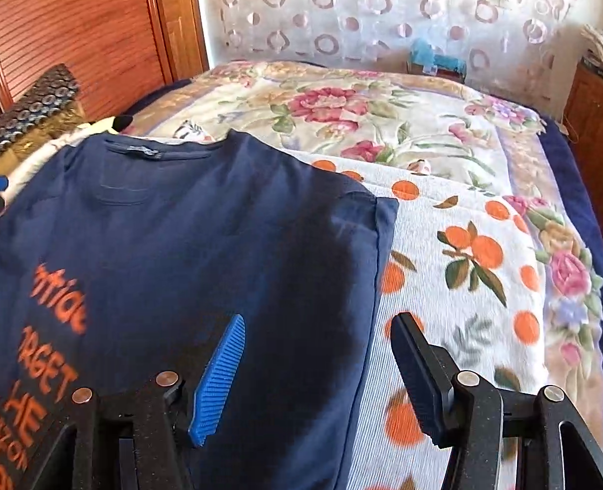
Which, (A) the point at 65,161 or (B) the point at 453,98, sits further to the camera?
(B) the point at 453,98

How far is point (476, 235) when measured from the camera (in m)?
0.174

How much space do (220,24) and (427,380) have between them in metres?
2.355

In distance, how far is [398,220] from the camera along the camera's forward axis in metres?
0.187

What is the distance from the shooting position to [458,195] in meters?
0.199

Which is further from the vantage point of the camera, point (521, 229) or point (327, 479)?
point (521, 229)

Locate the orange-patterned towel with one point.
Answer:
(464, 260)

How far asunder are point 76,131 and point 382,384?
1.498 ft

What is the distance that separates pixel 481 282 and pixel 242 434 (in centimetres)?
14.5

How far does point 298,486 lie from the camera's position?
8.9 cm

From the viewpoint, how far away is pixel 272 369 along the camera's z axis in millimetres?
123

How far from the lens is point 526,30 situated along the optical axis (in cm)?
102.2

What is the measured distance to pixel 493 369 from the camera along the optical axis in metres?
0.121

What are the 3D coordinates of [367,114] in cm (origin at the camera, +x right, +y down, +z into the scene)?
(18.7, -37.7, 82.5)

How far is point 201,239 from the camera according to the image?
187mm

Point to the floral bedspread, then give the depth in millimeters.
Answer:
[369, 110], 846 millimeters

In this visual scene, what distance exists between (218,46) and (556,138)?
2151mm

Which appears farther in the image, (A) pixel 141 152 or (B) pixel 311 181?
(A) pixel 141 152

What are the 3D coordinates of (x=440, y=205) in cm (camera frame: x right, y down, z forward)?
(9.4, -2.6, 19.3)
